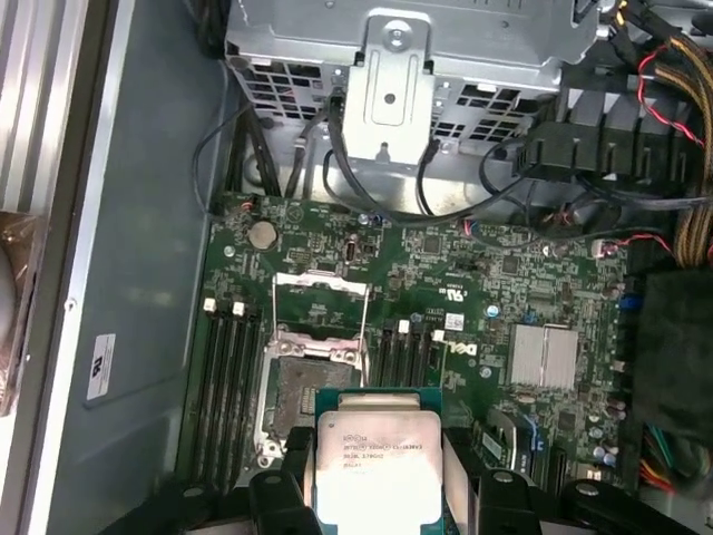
If you measured straight from the cpu cover at (321, 278) to point (433, 295) with a ruler, what would you get? (in centimetres) Just the number.
=> 8.2
What's the depth to the cpu cover at (321, 278)? (in centimetres) Just the number.
=> 32.1
In this photo, does point (238, 505) lie less than 8 centimetres from the point the shot was taken from?
=> no
distance from camera to point (462, 275)? (in centimetres) Just the number.
=> 32.0
